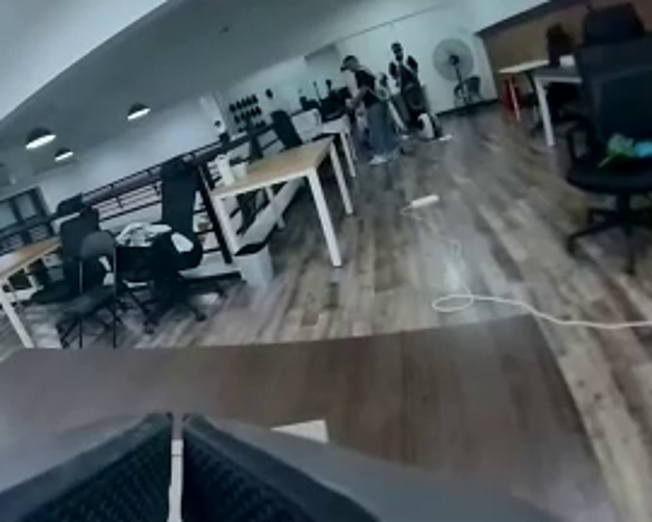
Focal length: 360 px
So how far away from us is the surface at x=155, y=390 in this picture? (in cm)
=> 53.6 cm, roughly.
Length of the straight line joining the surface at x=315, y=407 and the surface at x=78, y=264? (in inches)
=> Estimated: 99.9 in.
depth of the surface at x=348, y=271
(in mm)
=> Estimated at 2389 mm.
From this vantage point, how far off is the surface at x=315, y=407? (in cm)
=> I'd estimate 46.4 cm.
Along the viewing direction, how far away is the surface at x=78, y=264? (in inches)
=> 88.9 in, roughly.
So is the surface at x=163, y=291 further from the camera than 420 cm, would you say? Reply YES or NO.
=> NO
